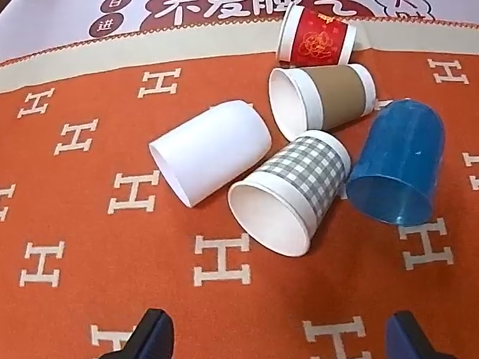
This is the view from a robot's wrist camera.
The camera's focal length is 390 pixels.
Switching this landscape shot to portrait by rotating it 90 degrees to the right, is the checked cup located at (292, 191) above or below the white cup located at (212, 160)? Below.
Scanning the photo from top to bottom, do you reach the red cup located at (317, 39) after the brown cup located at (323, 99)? No.
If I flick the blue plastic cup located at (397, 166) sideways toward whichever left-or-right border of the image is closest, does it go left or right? Right.
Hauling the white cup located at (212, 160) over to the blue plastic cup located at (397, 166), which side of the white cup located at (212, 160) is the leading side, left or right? Right.
